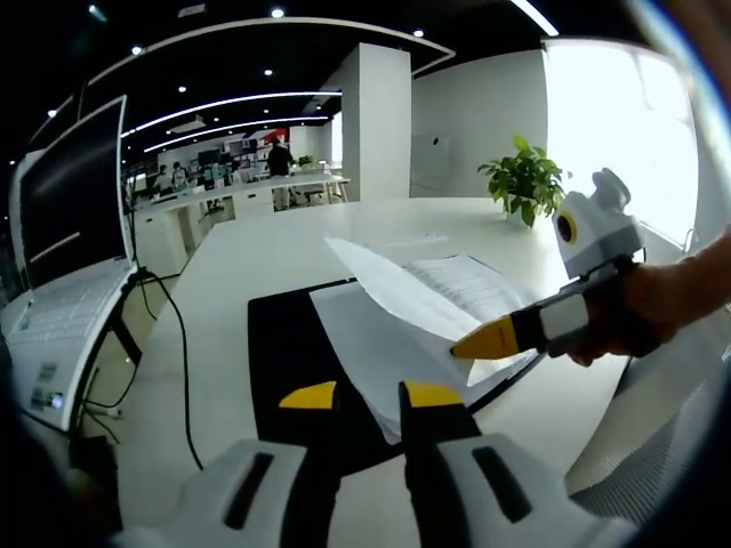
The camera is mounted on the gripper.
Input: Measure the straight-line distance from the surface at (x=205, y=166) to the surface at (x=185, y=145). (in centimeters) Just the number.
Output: 162
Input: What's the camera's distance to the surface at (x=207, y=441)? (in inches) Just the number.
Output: 6
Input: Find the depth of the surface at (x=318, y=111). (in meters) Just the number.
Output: 5.65
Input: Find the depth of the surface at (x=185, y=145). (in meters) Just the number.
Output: 4.49
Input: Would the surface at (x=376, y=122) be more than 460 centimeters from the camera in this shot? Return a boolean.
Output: false
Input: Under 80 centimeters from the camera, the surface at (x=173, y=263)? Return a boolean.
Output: false
